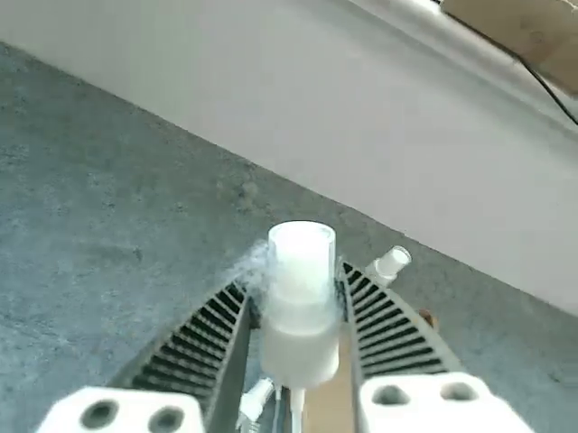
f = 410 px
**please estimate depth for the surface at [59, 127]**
18.0 in

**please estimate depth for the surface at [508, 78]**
15.5 in

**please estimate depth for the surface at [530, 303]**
24.1 in

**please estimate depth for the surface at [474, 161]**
18.8 in

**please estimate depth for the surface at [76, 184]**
16.6 in

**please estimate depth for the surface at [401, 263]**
13.2 in

